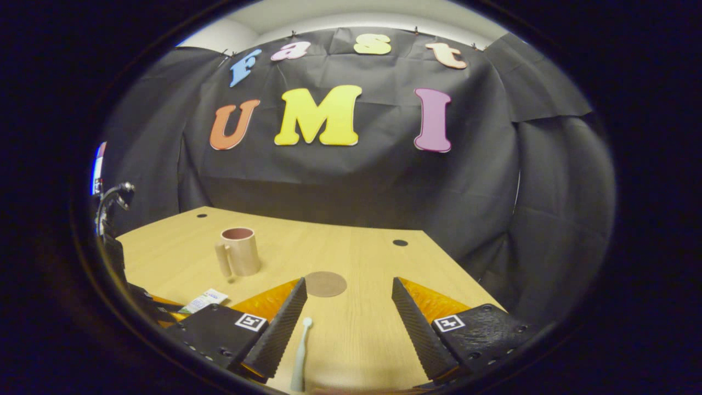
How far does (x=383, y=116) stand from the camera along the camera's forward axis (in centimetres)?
60.2

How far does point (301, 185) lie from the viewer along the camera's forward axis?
0.68m

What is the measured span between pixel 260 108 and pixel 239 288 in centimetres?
84.9

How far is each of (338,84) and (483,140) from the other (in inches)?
26.52

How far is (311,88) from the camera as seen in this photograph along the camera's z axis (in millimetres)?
628

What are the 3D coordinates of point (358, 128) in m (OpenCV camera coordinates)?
(0.022, -0.323, 0.625)

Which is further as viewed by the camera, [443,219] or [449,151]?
[443,219]

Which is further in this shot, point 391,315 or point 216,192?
point 216,192

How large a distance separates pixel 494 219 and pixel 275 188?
0.95m

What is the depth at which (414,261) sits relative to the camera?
454 mm

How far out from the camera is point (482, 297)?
25.8 centimetres

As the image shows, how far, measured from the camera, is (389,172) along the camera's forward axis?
641 mm

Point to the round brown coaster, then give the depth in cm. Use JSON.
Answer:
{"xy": [324, 283], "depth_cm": 33.3}

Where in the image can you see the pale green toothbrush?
(299, 356)

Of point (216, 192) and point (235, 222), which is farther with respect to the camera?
point (216, 192)

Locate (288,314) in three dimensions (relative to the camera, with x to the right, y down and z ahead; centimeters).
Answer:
(-4.2, 8.2, 8.6)

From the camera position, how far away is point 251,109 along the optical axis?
0.66m

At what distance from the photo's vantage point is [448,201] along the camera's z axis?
633mm

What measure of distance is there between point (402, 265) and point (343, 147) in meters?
0.51
